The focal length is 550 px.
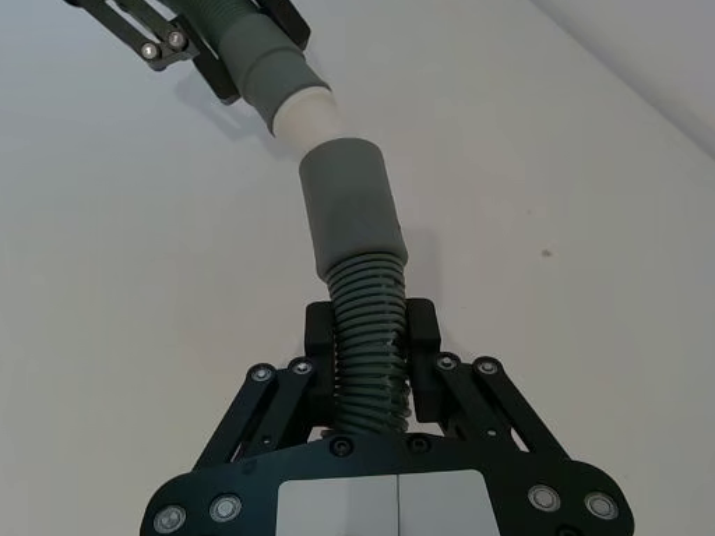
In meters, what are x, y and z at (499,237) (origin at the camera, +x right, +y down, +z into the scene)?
(0.090, -0.019, 0.352)

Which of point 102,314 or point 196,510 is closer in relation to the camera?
point 196,510

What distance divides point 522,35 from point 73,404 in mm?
424

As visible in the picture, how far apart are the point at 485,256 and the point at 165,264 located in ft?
0.643

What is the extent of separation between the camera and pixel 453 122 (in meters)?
0.405

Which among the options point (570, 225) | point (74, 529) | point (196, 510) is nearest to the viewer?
point (196, 510)

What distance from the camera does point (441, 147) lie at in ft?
1.286

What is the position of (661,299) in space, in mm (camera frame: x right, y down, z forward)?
(183, 19, 332)

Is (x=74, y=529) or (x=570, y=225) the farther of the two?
(x=570, y=225)

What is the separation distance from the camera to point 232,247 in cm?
33.8

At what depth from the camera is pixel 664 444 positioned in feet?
0.923

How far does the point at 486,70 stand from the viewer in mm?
432

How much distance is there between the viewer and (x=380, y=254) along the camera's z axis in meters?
0.176

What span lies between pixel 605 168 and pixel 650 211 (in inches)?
1.71

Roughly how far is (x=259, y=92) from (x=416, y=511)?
16.2 centimetres

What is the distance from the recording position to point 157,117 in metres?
0.384

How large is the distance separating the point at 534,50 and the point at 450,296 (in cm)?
24.6

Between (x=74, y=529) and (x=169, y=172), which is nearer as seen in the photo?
(x=74, y=529)

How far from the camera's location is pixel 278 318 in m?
0.314

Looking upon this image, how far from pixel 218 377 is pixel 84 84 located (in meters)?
0.255

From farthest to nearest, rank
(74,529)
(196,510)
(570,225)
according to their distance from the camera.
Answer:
(570,225) > (74,529) > (196,510)

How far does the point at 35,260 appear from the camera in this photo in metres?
0.332

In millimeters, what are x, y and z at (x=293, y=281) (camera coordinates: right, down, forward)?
(-38, 8, 326)
